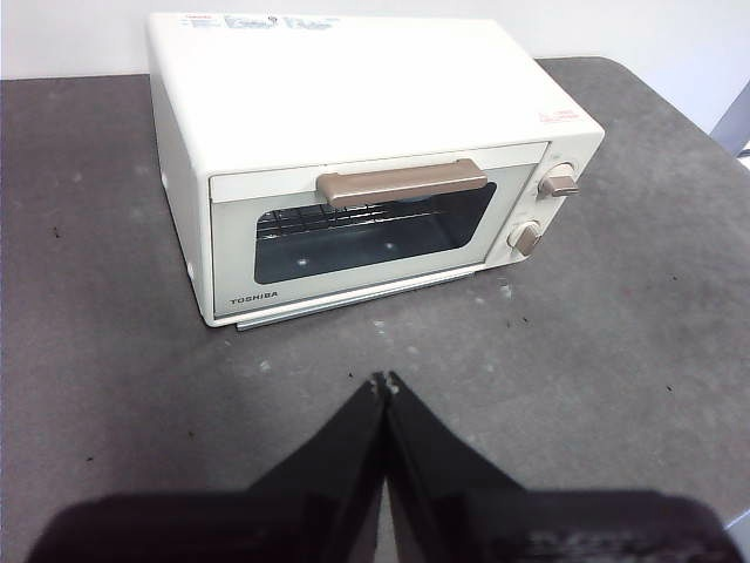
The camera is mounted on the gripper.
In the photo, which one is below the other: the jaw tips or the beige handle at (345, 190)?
the jaw tips
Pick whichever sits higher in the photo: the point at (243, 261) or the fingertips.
the point at (243, 261)
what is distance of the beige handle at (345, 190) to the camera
374 mm
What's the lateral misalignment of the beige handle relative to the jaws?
28 mm to the left
